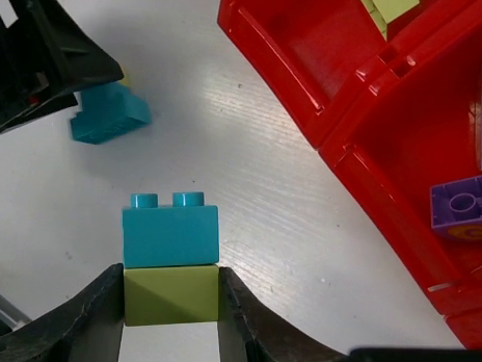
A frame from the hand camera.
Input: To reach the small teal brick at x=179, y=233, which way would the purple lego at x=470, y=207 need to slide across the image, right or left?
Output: Left
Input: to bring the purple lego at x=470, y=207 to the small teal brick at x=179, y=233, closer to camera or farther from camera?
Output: Closer
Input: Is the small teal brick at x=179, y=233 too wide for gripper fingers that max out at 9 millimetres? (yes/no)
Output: Yes
